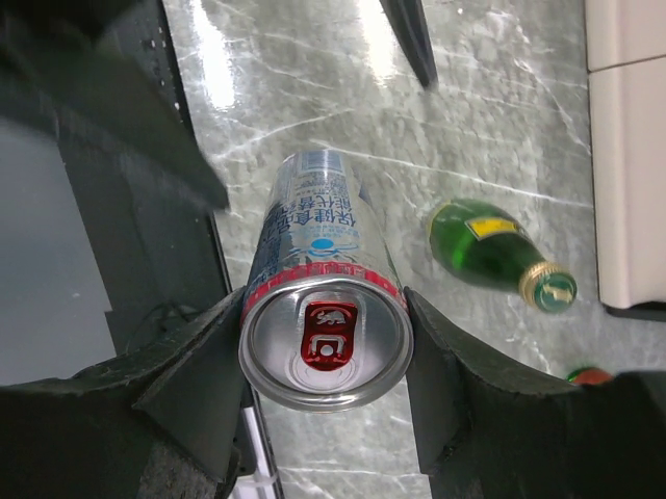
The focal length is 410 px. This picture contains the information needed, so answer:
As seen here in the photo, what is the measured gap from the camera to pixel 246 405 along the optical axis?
1.454ft

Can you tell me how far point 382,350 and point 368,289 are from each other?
22 mm

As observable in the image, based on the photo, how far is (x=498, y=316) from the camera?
0.432 m

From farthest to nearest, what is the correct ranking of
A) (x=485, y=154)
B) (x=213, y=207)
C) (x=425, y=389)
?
1. (x=485, y=154)
2. (x=213, y=207)
3. (x=425, y=389)

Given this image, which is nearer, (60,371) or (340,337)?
(340,337)

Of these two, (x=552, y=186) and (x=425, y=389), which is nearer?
(x=425, y=389)

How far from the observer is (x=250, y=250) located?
1.326ft

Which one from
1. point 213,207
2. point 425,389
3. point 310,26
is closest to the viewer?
point 425,389

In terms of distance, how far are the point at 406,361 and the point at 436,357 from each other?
0.105 feet

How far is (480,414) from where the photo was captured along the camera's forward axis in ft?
0.207

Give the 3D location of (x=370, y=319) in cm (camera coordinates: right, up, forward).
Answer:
(0.8, -2.0, 11.3)

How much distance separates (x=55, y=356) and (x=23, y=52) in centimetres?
41.9

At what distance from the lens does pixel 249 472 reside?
18.07 inches

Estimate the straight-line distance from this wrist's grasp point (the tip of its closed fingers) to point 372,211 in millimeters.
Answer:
42

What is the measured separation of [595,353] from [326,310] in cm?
45.3

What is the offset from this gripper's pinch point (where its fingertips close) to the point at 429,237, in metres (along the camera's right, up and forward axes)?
(0.087, 0.027, 0.228)

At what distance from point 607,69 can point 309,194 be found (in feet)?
1.134

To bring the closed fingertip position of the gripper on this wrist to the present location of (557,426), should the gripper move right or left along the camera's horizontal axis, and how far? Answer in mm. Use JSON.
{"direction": "right", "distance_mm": 30}

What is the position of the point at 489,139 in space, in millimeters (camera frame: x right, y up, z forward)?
(141, 102, 387)

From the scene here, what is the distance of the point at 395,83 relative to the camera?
37.1cm

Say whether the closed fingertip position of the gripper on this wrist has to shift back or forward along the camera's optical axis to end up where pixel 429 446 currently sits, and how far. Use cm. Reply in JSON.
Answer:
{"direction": "back", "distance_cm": 5.2}

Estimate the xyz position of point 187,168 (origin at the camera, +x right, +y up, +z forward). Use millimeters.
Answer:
(-55, 28, 147)

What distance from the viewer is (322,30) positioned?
14.11 inches

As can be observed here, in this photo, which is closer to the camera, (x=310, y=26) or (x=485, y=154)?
(x=310, y=26)

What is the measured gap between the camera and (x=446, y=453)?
82 millimetres

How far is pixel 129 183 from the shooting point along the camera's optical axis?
0.379 meters

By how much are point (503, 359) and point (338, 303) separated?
4.4 centimetres
